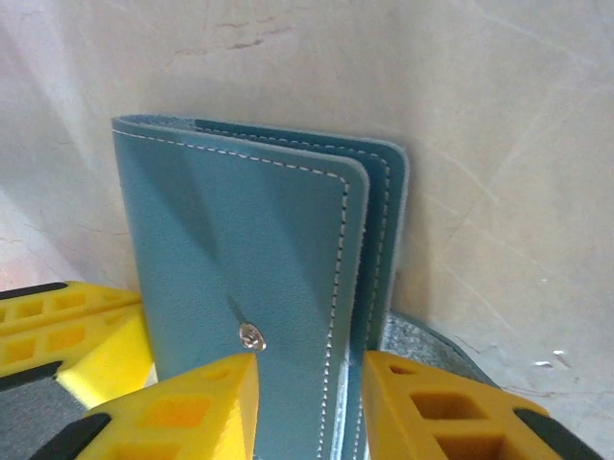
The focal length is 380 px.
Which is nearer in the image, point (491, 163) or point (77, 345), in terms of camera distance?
point (491, 163)

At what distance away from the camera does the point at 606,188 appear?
2.49 inches

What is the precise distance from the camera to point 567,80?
0.199 ft

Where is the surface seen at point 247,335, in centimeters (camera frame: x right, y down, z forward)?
(-1.5, 2.8, 10.1)

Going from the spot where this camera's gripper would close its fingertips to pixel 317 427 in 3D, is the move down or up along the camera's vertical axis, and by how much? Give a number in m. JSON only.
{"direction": "down", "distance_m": 0.019}

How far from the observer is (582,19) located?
0.06 meters

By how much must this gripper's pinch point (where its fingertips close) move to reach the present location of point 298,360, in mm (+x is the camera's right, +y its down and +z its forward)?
(-2, -2, 3)

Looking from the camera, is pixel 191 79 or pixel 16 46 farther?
pixel 16 46

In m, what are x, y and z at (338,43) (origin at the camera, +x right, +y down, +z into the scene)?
(0.007, -0.038, 0.077)

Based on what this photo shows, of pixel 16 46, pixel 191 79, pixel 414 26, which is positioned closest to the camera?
pixel 414 26

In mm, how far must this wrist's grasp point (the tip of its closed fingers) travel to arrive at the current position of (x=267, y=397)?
22

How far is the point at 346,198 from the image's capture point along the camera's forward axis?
73mm

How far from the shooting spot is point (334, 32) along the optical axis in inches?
3.00

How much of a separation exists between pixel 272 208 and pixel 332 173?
0.02 metres

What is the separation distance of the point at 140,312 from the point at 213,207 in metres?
0.07

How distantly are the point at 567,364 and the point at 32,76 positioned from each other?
0.18 metres

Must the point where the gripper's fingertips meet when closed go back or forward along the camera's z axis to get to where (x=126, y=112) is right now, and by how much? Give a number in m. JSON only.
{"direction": "forward", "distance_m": 0.023}

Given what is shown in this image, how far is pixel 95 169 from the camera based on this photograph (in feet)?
0.44

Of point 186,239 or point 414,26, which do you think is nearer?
point 414,26

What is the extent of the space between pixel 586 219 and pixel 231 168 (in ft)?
0.23

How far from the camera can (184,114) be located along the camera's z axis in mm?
104

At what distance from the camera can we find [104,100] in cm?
11.9

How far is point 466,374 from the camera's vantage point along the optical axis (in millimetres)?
88

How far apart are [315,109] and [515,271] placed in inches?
2.14

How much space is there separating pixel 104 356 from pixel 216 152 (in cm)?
7.8

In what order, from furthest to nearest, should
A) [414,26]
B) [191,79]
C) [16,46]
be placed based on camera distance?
[16,46] → [191,79] → [414,26]

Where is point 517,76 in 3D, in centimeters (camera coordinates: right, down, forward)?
(3.7, -2.6, 6.4)
